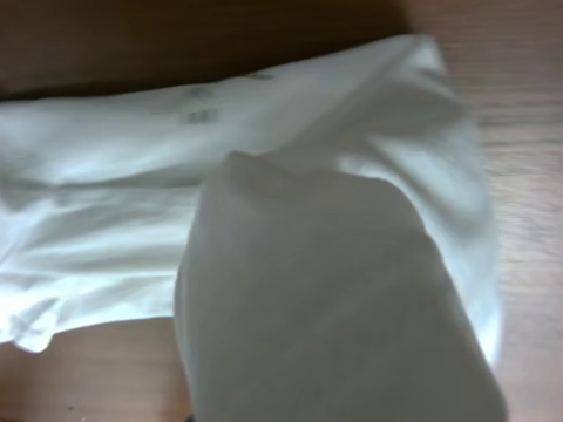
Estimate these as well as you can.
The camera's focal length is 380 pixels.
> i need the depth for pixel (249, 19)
approx. 168mm
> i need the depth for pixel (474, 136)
approx. 187mm
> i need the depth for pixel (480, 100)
approx. 179mm
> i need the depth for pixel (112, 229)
approx. 214mm
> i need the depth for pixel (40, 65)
approx. 185mm
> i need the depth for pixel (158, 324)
approx. 281mm
